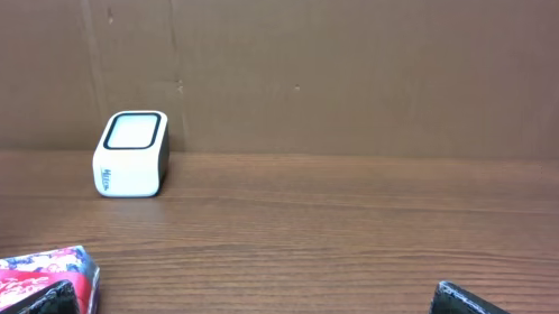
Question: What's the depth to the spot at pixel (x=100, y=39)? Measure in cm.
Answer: ~56.9 cm.

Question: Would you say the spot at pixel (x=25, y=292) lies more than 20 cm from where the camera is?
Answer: Yep.

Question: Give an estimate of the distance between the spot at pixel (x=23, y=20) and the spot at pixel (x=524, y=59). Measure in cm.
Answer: ~78.3 cm.

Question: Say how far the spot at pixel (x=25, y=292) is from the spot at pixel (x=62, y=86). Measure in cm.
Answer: ~45.3 cm.

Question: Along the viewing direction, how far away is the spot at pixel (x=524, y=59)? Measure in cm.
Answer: ~57.7 cm.

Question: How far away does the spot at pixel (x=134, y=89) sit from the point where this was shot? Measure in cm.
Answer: ~60.1 cm.

